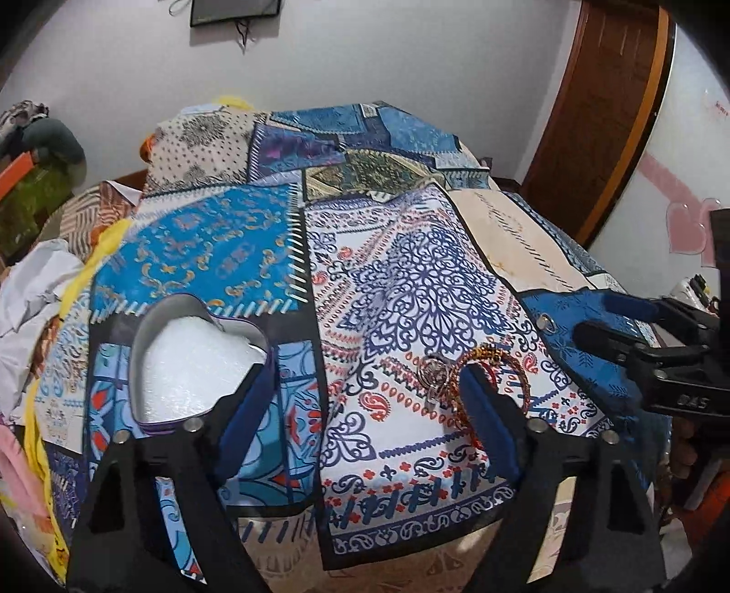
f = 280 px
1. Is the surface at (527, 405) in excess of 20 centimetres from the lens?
No
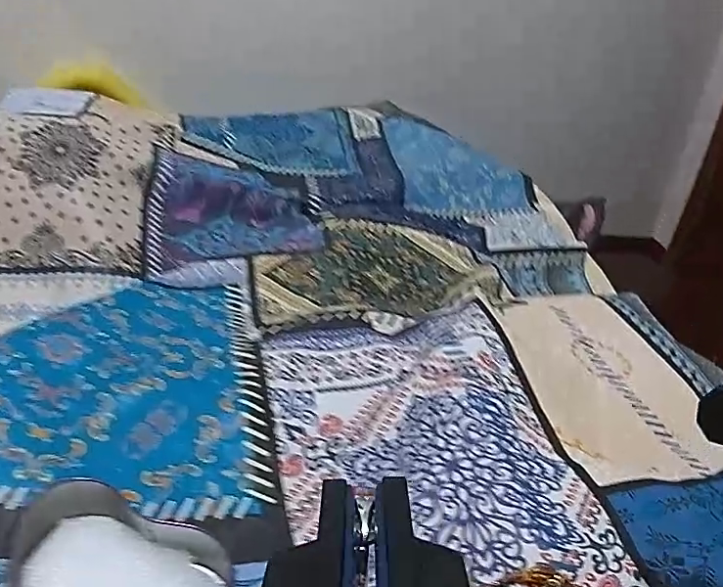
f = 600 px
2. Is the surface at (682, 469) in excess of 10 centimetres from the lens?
Yes
